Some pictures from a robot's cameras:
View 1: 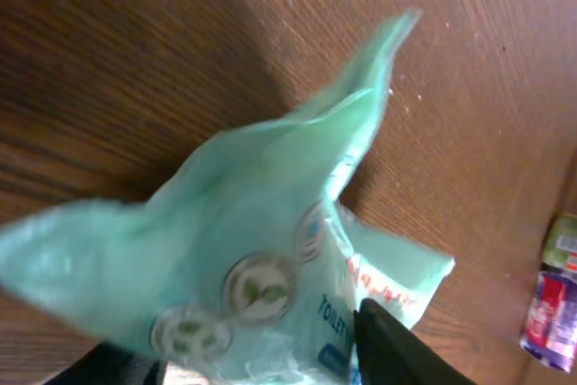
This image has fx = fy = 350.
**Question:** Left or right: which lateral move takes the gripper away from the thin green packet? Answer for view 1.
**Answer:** right

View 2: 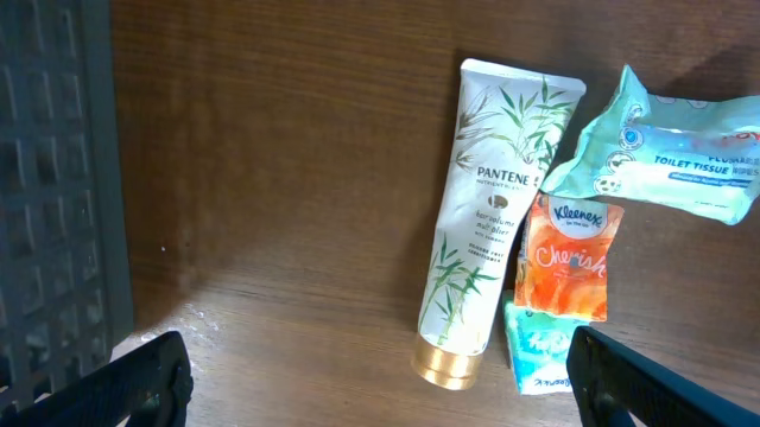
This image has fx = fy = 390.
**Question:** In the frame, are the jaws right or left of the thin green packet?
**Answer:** left

